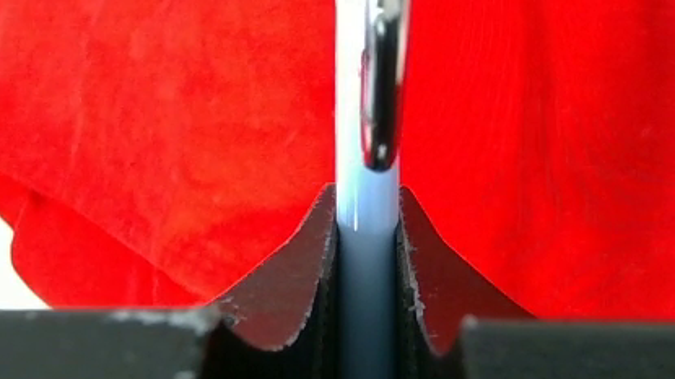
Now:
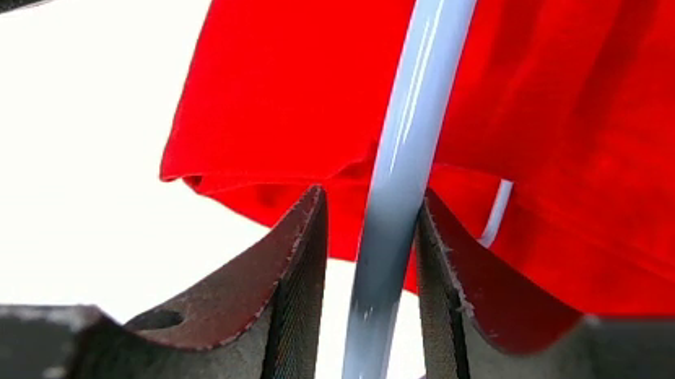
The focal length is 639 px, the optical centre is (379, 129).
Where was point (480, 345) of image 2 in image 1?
on the gripper
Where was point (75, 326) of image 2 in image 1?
on the gripper
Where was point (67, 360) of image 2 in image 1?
on the gripper
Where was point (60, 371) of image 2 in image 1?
on the gripper
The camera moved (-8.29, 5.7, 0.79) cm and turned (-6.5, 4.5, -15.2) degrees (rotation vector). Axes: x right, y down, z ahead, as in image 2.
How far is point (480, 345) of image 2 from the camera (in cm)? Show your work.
Match in image 1: it moves with the camera, so can't triangulate
Depth by eye ≈ 6.5 cm
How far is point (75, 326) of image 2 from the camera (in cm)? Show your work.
Match in image 1: it moves with the camera, so can't triangulate
Depth by eye ≈ 3.5 cm
